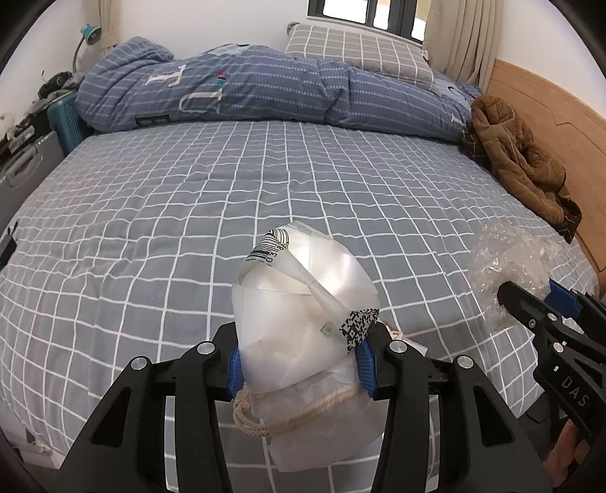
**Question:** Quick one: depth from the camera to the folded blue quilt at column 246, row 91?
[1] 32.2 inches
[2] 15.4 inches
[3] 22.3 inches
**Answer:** [3]

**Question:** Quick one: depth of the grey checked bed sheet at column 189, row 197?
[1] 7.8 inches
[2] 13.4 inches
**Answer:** [2]

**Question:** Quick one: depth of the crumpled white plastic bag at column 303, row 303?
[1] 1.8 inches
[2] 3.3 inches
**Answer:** [2]

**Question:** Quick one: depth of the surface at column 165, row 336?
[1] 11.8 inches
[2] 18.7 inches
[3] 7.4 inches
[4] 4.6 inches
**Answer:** [3]

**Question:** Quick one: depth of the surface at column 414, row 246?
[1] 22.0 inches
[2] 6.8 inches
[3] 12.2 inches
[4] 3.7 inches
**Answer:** [3]

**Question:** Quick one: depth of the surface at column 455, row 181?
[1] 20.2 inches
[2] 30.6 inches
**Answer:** [1]

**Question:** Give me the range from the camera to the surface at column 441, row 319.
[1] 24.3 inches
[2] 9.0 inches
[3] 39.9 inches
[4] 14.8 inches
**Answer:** [2]

